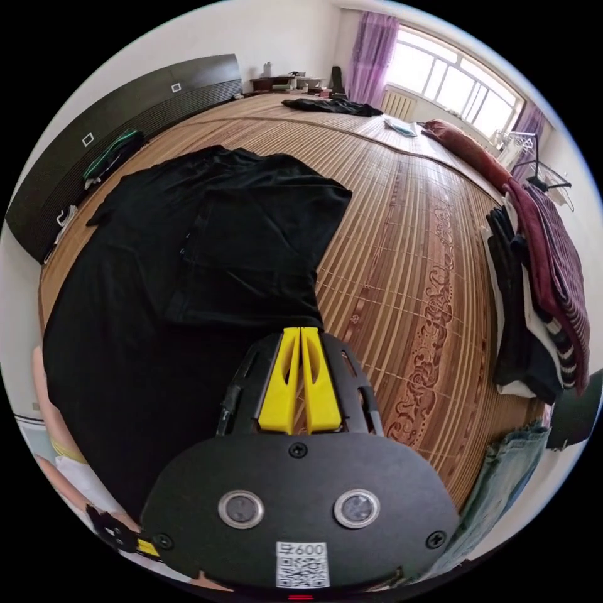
Looking at this photo, what's the depth of the spot at (328, 318) (centimetres)?

approximately 20.8 cm

Distance, the spot at (200, 178) to the spot at (286, 283) (centimetres)?

approximately 34.0 cm

What distance separates the spot at (251, 298) from the camera (centimetres)?

approximately 21.0 cm

what's the real distance the spot at (251, 298) to the spot at (441, 356)
In centimetres, please.

approximately 24.5 cm

Please report the distance between the lens and the spot at (227, 222). In centimetres, please.

approximately 25.2 cm

